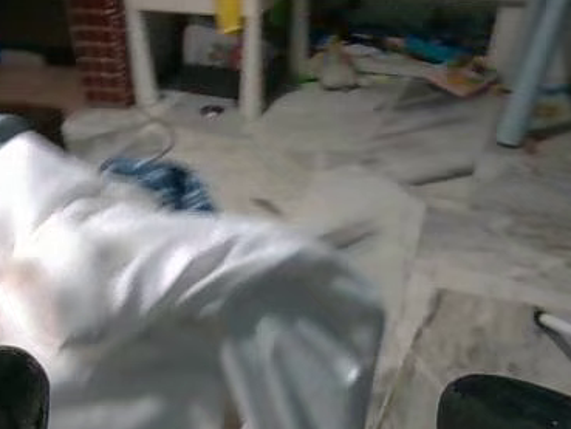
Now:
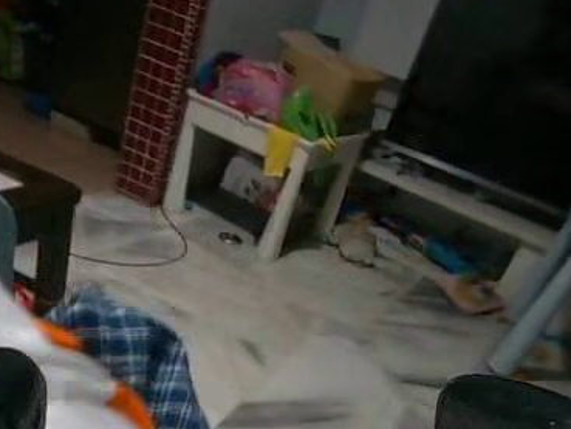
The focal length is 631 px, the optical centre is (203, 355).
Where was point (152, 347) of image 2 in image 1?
[174, 181]
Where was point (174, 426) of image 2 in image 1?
hidden
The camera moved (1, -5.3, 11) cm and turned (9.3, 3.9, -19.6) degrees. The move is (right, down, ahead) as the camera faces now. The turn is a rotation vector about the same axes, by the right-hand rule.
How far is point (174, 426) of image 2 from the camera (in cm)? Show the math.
In image 1: hidden, so can't triangulate
Estimated depth ~ 35.9 cm
